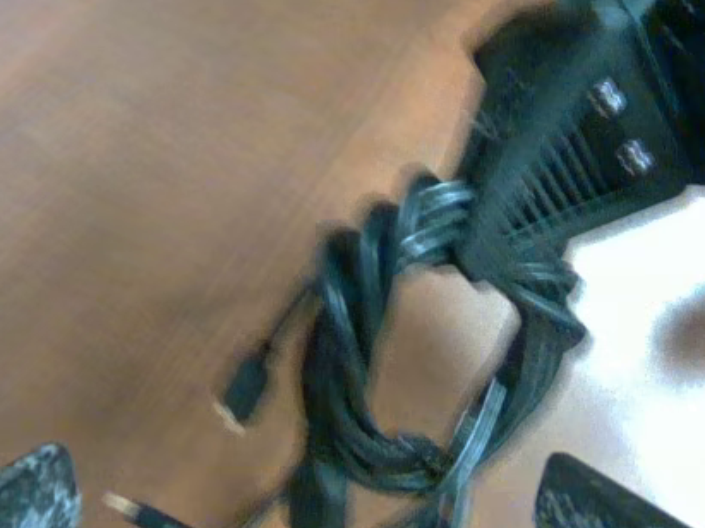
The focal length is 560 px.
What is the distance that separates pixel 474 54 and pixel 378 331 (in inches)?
5.09

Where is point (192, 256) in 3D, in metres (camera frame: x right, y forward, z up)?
(-0.108, 0.371, 0.005)

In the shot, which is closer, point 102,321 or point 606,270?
point 102,321

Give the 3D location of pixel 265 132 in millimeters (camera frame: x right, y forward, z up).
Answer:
(-68, 426, 100)

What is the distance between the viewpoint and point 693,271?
0.391m

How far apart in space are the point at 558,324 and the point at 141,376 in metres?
0.248

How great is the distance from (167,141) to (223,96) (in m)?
0.060

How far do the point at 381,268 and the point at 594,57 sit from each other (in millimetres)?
87

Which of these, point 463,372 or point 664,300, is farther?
point 664,300

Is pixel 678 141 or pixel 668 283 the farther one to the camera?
pixel 668 283

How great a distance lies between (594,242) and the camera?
397mm

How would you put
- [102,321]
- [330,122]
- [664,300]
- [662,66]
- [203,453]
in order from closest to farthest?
[662,66]
[203,453]
[102,321]
[664,300]
[330,122]

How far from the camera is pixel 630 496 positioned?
0.078 meters

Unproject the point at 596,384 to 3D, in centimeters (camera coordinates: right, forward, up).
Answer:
(14.8, 34.7, -7.4)

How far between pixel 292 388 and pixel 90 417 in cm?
12.1

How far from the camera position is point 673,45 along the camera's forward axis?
0.563 ft

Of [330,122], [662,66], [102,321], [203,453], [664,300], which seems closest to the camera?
[662,66]

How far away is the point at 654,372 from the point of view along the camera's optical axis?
0.354 meters

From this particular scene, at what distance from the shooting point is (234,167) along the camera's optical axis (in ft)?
1.339

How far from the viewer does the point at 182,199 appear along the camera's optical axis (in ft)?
1.287

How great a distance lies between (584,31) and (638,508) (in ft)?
0.444

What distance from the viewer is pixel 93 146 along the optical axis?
0.410m

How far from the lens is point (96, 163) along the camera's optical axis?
403 mm
